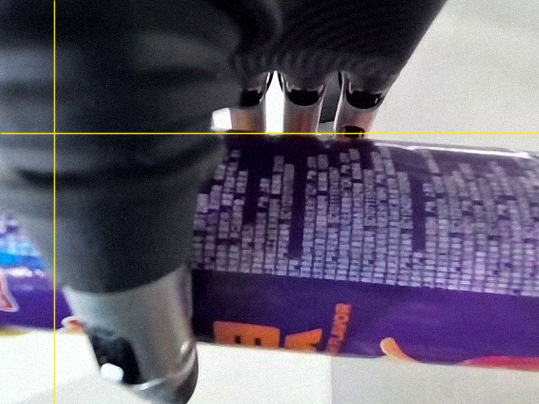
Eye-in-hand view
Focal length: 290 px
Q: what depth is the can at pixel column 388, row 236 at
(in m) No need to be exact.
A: 0.08 m
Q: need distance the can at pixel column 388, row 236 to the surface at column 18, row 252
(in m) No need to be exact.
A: 0.11 m
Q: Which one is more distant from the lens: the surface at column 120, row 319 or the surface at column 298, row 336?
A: The surface at column 298, row 336
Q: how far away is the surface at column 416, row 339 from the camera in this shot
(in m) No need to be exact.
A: 0.09 m
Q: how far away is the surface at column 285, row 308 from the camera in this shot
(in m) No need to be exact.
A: 0.08 m
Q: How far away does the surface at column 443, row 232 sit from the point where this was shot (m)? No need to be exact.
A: 0.08 m
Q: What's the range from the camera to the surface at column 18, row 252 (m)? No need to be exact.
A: 0.08 m
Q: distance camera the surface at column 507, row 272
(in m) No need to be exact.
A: 0.08 m
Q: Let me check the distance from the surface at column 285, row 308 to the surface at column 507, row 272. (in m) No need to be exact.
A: 0.06 m
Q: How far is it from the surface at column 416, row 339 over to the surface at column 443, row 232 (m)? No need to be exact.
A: 0.03 m
